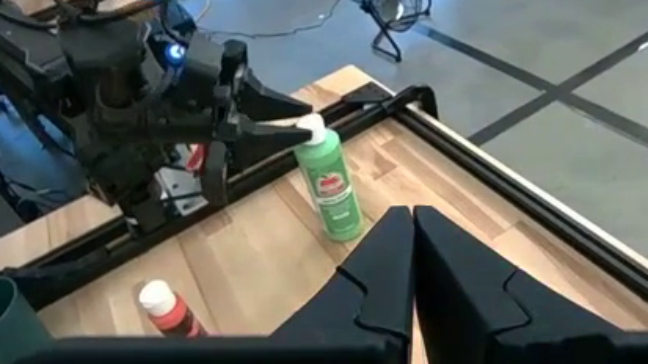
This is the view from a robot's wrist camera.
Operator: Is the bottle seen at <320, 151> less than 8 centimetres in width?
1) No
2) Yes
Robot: 2) Yes
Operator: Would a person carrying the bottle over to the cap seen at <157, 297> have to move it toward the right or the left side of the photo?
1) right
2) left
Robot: 2) left
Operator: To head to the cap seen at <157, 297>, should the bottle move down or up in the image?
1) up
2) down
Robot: 2) down
